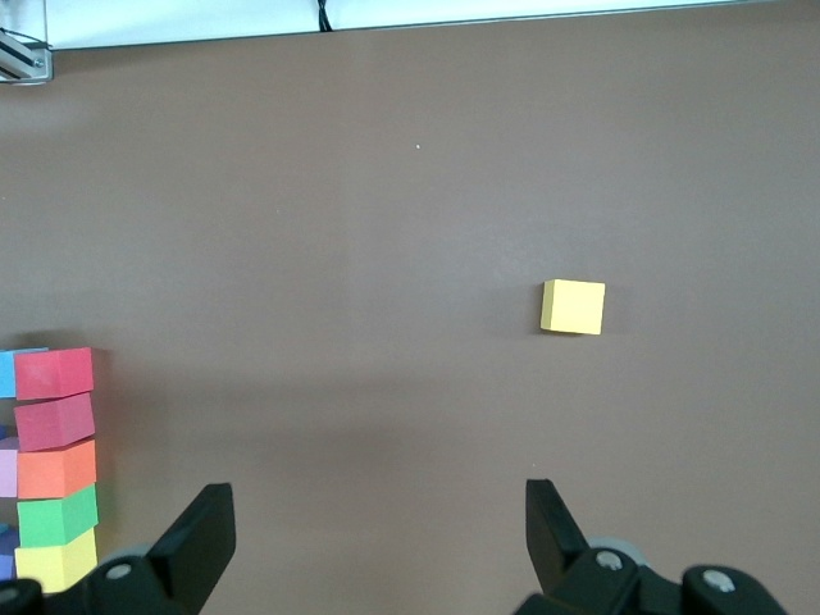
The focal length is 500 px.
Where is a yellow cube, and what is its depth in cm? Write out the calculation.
Location: (573, 304)
Edges: (544, 304), (602, 309)
Apparent size = √((602 - 544)² + (309 - 304)²) = 58 px
True size ≈ 6.9 cm
Distance from the camera = focal length · true size / apparent size = 500 · 6.9 / 58 = 59.5 cm
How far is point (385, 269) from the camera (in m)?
0.667
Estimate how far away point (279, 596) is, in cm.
68.2
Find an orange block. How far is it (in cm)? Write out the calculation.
Location: (55, 473)
Edges: (52, 450), (62, 498)
Apparent size = √((62 - 52)² + (498 - 450)²) = 49 px
True size ≈ 6.4 cm
Distance from the camera = focal length · true size / apparent size = 500 · 6.4 / 49 = 65.3 cm
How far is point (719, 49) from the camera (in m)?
0.638
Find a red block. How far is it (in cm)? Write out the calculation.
Location: (49, 374)
Edges: (51, 352), (56, 398)
Apparent size = √((56 - 51)² + (398 - 352)²) = 46 px
True size ≈ 5.9 cm
Distance from the camera = focal length · true size / apparent size = 500 · 5.9 / 46 = 64.1 cm
